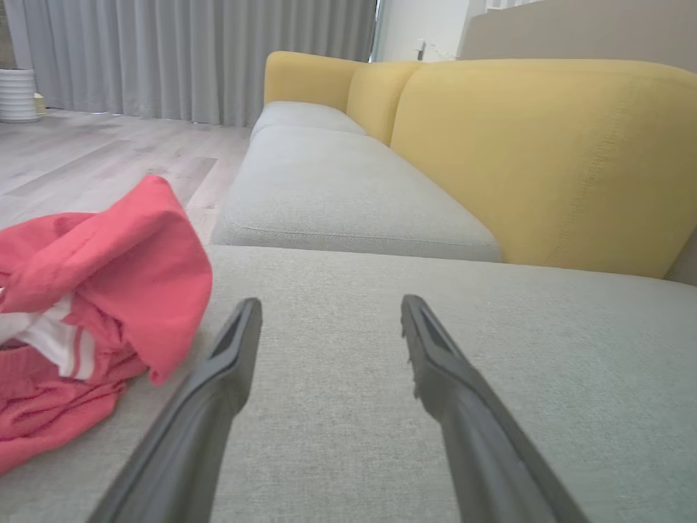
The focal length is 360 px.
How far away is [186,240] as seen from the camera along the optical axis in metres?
0.246

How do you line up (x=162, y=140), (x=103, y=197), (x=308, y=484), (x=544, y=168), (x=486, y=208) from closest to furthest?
(x=308, y=484) < (x=544, y=168) < (x=486, y=208) < (x=103, y=197) < (x=162, y=140)

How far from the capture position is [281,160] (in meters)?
0.909

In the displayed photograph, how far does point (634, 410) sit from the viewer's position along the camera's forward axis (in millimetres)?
278

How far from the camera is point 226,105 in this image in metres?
3.407

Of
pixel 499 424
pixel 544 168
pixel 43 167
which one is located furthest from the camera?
pixel 43 167

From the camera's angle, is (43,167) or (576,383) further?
(43,167)

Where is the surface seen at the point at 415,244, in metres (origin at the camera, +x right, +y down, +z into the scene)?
(0.122, -0.030, 0.657)

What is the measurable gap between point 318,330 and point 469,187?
2.498 ft

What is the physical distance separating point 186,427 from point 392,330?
265 millimetres

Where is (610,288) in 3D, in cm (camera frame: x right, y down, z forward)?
(35.7, 3.7, 49.3)

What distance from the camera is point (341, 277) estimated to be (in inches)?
15.90

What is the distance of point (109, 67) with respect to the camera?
305.5 cm

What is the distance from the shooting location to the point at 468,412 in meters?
0.067

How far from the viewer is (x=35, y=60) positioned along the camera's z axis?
291.7 cm

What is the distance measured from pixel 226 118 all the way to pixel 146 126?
0.782 metres

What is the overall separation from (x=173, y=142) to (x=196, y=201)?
1.280m

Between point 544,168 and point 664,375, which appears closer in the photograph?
point 664,375

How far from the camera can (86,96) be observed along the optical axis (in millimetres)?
3129

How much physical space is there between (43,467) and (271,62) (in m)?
2.921

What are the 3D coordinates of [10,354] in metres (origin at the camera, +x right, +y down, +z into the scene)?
(-0.181, 0.050, 0.173)

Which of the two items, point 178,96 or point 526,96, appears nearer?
point 526,96
